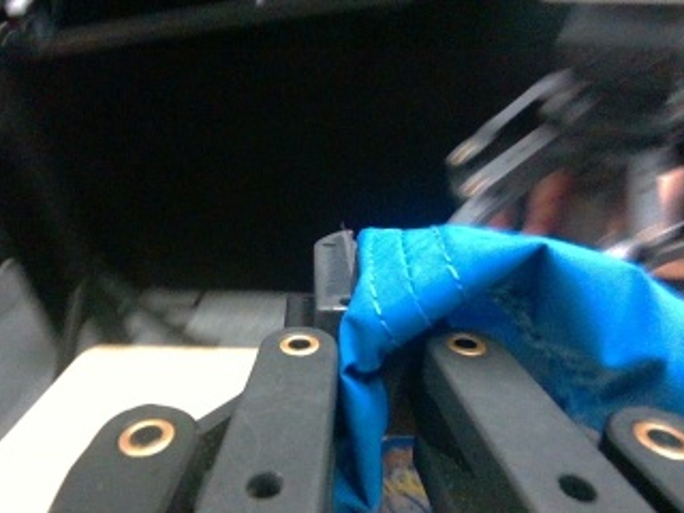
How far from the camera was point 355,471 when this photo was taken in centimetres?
7.6

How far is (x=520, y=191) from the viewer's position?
21.6 cm

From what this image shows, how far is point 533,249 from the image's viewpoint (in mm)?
77

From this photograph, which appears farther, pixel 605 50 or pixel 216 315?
pixel 216 315

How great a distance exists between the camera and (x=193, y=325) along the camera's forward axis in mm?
1581

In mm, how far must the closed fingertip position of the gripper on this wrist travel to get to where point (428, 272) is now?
38

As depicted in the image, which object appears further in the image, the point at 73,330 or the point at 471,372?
the point at 73,330

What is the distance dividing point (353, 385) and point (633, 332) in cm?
4.4

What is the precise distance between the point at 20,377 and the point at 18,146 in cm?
83.9

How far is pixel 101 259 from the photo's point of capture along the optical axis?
4.737 feet

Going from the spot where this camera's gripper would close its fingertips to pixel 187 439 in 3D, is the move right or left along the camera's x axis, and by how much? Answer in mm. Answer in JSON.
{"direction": "left", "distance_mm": 21}

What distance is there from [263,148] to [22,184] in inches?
26.73

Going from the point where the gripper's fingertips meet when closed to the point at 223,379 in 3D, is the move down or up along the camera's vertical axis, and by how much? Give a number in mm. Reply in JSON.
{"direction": "down", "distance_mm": 136}

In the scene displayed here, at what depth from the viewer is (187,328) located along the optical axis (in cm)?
154.5

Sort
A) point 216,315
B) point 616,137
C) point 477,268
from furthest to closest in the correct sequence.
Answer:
point 216,315
point 616,137
point 477,268

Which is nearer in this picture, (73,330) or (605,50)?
(605,50)

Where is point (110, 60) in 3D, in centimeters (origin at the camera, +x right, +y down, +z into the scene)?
(-62.5, -52.7, 120.5)

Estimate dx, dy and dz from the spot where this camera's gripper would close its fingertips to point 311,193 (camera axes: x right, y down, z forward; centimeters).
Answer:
(-9.2, -18.6, 119.8)

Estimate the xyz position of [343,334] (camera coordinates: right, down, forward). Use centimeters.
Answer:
(0.0, 1.3, 7.8)

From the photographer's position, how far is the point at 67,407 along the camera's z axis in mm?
519

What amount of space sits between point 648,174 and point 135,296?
156.3 centimetres

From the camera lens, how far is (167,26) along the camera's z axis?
101.4 cm

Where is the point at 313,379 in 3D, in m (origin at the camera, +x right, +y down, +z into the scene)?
(-0.004, 0.017, 0.066)

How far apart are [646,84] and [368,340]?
0.571 feet

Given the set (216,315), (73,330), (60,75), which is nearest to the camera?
(60,75)

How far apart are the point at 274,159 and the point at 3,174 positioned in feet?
2.405

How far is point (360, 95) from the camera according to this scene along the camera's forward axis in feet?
3.787
